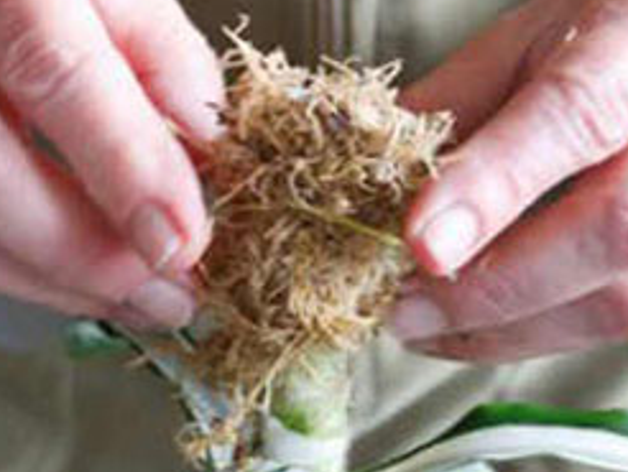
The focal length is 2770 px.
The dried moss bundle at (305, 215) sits 58.9 cm from the camera.
